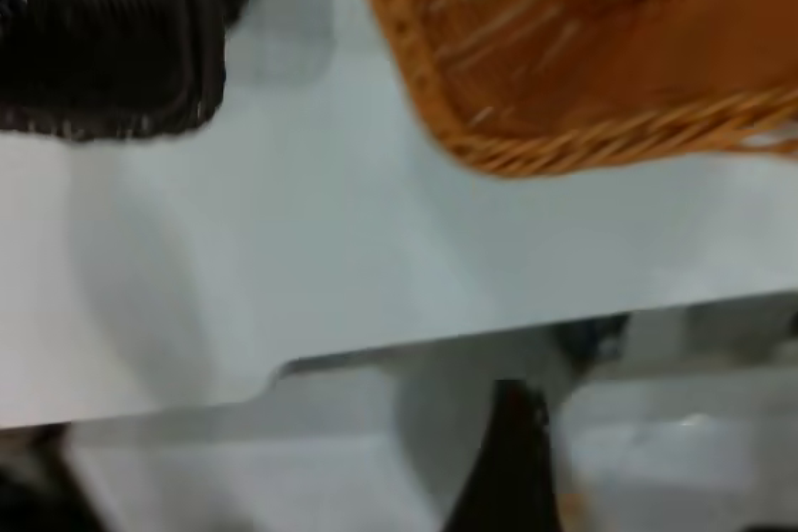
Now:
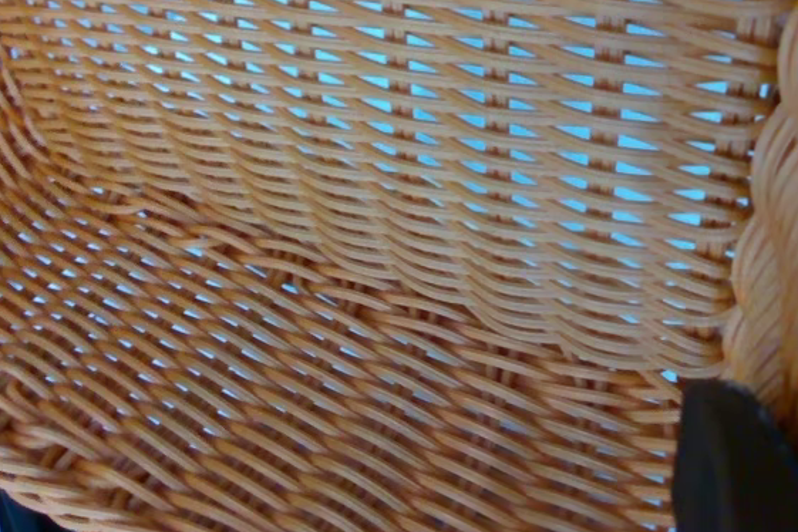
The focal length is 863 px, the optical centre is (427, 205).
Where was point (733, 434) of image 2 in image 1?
on the gripper
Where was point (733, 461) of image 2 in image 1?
on the gripper
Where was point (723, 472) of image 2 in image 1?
on the gripper
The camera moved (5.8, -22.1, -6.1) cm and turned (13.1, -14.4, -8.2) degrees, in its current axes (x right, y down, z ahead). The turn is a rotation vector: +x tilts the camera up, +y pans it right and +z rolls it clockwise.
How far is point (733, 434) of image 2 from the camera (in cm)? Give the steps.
Match in image 1: it moves with the camera, so can't triangulate
Estimated depth ≈ 10.5 cm
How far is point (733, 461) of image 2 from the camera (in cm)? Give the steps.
Match in image 1: it moves with the camera, so can't triangulate
Estimated depth ≈ 10.0 cm
